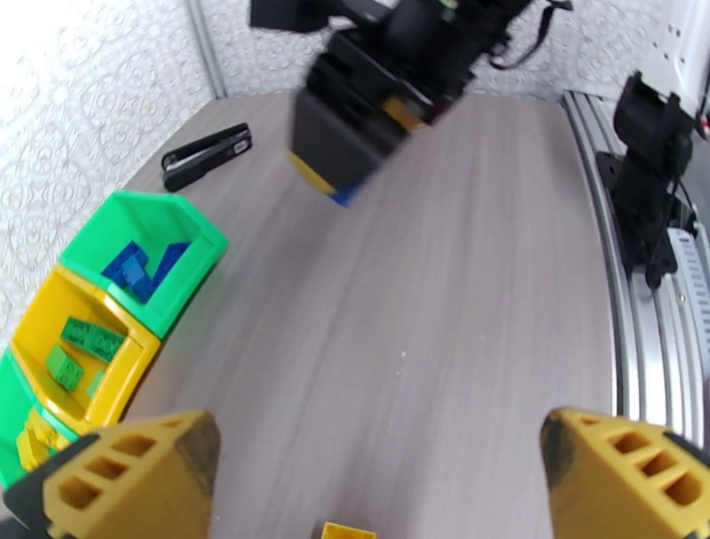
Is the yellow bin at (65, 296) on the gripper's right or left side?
Left
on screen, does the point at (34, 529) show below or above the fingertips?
Below
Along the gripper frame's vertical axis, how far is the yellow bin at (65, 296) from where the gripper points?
Down 3.8 in
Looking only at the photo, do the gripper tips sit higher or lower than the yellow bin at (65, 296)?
Lower
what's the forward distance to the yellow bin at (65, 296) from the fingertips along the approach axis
7.6 in
